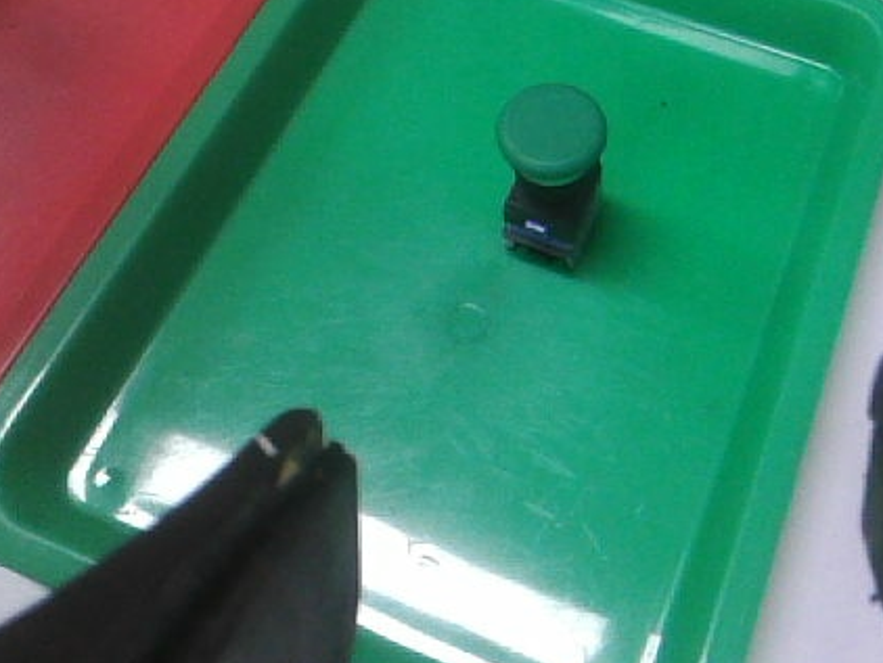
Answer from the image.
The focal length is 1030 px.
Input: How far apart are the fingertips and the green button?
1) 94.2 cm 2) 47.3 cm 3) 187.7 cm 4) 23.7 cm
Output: 4
